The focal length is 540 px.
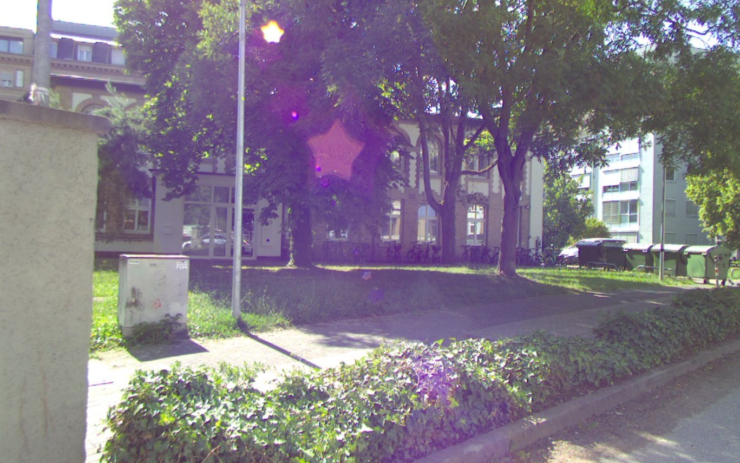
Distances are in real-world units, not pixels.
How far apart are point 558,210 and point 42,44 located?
45.0 metres

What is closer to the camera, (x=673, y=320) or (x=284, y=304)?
(x=673, y=320)

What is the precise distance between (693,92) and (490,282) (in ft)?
22.0

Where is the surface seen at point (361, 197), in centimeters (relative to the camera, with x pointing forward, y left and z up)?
(1554, 25, 93)

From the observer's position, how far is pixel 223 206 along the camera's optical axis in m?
23.9

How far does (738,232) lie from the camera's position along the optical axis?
118ft

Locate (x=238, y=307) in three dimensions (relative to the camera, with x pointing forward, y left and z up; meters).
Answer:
(8.16, 2.02, -1.12)

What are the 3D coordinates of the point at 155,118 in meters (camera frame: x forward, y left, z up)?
(18.07, 7.41, 3.73)

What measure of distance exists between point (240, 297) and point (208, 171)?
17.8m

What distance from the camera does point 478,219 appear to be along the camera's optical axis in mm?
30085

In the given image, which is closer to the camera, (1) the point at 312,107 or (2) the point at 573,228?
(1) the point at 312,107

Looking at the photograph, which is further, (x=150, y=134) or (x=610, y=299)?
(x=150, y=134)

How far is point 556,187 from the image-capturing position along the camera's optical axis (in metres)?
45.5

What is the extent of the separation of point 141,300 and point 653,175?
54644 millimetres

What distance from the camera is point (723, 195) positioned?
36.3m

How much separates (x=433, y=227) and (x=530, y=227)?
557 centimetres

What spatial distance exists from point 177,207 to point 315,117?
46.4 ft

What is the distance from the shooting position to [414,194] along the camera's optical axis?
28.7 meters

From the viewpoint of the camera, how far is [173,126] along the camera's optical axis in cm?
2094

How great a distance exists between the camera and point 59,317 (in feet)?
22.7

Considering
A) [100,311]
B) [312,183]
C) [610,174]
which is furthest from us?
[610,174]

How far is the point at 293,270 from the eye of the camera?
1739 centimetres

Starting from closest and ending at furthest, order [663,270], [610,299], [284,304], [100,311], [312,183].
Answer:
[100,311] → [284,304] → [610,299] → [312,183] → [663,270]
